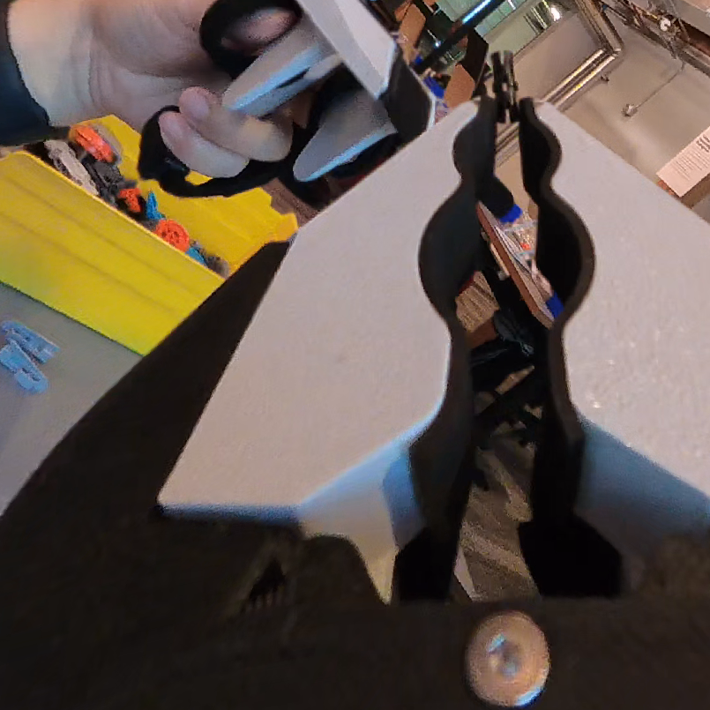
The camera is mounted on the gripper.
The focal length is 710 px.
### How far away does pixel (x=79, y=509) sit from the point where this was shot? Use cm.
Approximately 8 centimetres.

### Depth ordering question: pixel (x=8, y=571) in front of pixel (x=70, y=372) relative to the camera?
yes

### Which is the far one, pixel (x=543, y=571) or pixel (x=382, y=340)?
Pixel (x=543, y=571) is the farther one.

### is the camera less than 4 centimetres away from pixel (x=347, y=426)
no

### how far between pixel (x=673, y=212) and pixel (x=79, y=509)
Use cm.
Estimated: 8 centimetres.

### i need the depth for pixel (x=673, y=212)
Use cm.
Maybe 9 centimetres.

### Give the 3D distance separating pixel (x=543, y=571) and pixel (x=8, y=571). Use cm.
Roughly 76 centimetres in a straight line.

